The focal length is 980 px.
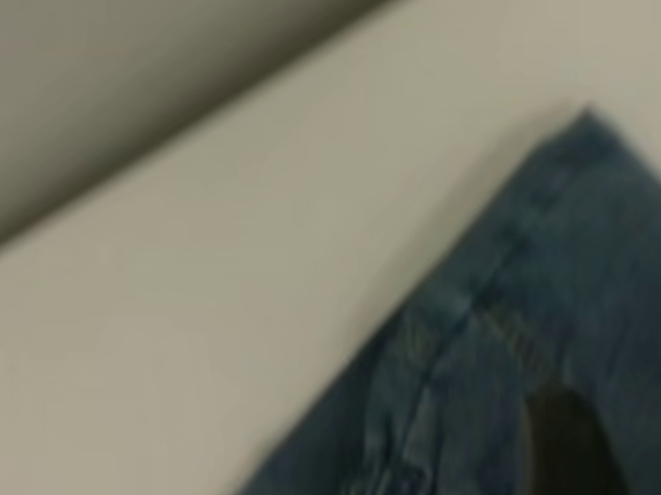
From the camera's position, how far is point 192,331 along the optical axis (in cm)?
47.1

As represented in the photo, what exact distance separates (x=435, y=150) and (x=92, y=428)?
0.207 m

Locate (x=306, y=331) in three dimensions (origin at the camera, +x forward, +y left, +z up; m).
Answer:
(0.463, 0.011, -0.040)

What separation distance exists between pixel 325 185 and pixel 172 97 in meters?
0.088

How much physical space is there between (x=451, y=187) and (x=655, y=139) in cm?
9.1

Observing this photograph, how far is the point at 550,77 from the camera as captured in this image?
1.425 ft

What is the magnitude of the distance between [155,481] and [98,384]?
0.053 metres

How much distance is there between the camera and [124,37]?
1.404 feet

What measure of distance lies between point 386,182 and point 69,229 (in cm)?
15.8

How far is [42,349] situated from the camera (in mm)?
478

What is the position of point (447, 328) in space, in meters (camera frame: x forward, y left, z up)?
(0.428, -0.051, -0.035)

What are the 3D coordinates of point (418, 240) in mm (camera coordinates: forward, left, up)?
(451, -41, 3)

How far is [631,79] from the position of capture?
42.7cm

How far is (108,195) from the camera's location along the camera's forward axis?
489 mm

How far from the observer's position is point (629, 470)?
39.8 cm

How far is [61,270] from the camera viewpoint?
48.5cm

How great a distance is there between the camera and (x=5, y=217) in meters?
0.504

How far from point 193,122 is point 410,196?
0.115 m
